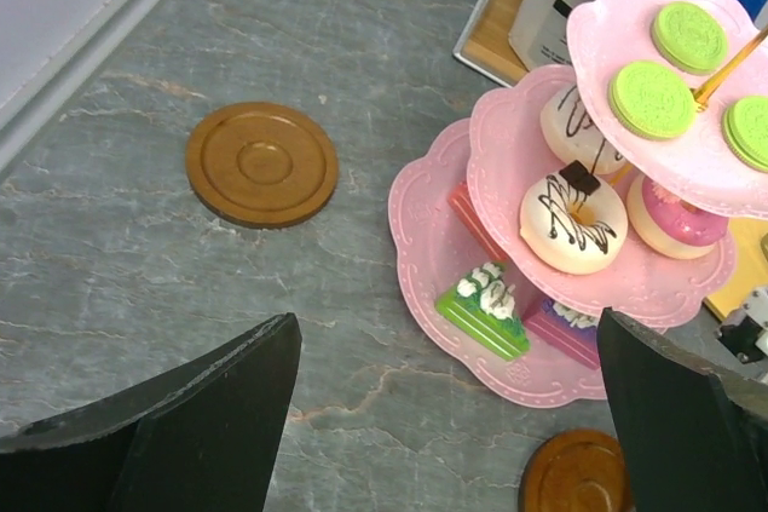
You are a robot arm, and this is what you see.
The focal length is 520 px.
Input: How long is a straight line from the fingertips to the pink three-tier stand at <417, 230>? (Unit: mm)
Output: About 269 mm
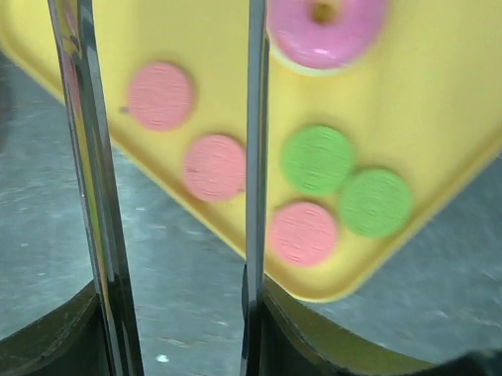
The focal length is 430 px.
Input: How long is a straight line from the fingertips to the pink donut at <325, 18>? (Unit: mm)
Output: About 174 mm
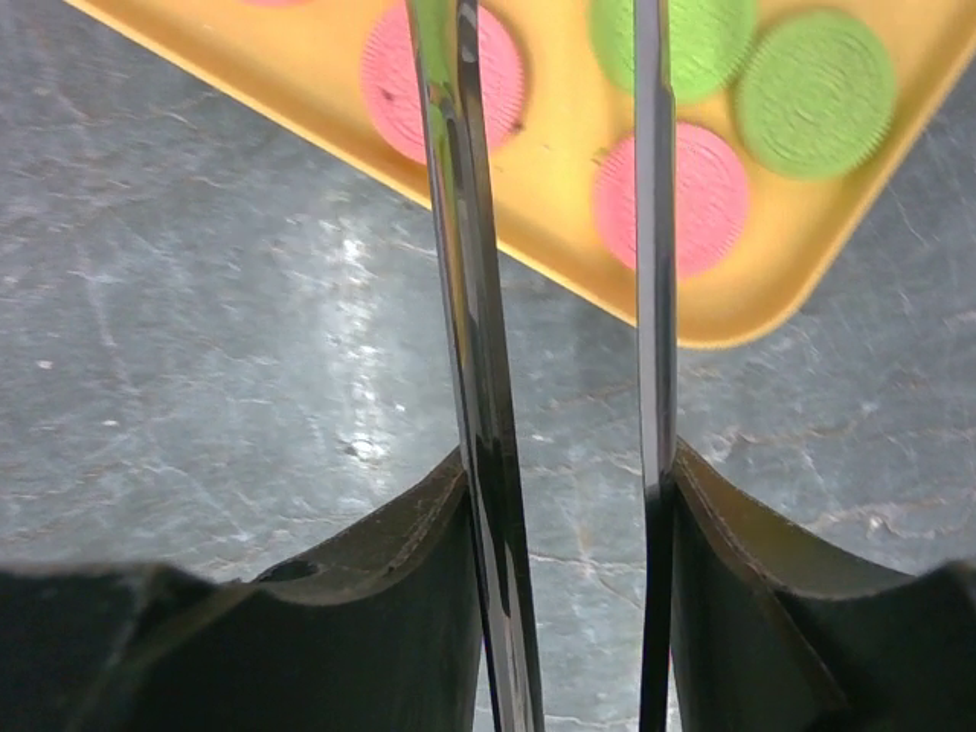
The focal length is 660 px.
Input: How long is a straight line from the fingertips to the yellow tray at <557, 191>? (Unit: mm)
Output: About 83 mm
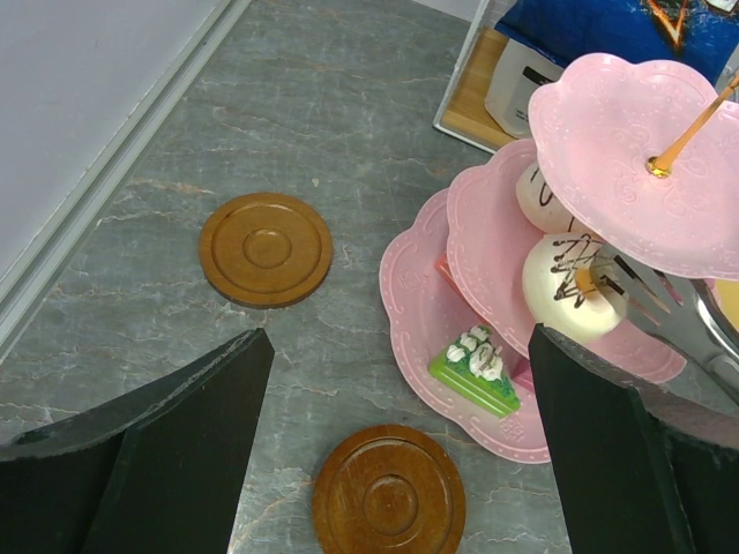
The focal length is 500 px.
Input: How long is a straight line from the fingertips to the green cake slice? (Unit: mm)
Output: About 237 mm
